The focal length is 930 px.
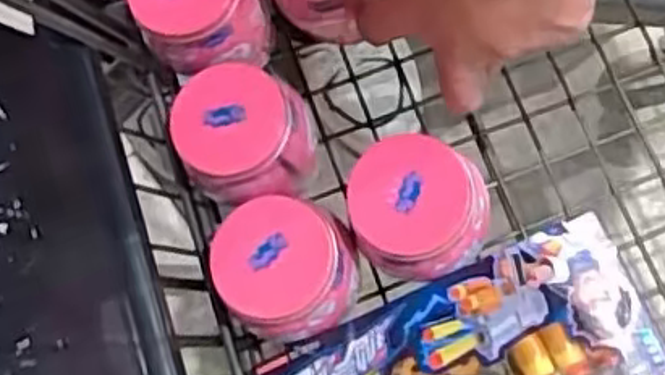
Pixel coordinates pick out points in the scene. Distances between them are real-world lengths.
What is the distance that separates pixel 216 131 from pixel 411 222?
0.10 metres

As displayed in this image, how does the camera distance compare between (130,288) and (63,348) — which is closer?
(63,348)

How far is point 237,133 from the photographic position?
0.43 metres

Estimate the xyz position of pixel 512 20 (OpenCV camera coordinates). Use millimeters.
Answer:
(69, -64, 348)

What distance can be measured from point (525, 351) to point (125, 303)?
17.8cm

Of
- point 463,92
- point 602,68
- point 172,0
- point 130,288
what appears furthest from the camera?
point 602,68

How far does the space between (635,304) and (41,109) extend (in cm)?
47.2

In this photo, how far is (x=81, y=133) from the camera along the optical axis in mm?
368

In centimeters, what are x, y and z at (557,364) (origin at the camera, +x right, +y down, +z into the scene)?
(10.0, 7.8, 41.2)

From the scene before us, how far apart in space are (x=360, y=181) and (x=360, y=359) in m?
0.08

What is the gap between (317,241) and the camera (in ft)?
1.34

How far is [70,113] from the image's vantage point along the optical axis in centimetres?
36.7

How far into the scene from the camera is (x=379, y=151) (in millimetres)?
412

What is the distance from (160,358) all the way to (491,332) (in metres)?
0.15

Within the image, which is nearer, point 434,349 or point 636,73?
point 434,349

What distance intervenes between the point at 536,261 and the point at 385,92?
0.48m

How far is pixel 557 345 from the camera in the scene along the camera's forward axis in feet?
1.35

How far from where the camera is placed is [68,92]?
371 mm

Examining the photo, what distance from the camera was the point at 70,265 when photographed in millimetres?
335

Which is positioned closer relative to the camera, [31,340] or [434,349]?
[31,340]

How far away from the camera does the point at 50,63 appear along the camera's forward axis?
0.37 meters

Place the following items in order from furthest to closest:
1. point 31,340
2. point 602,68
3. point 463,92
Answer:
point 602,68 > point 463,92 > point 31,340

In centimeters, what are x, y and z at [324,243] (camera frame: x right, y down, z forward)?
(-0.3, 2.4, 40.9)
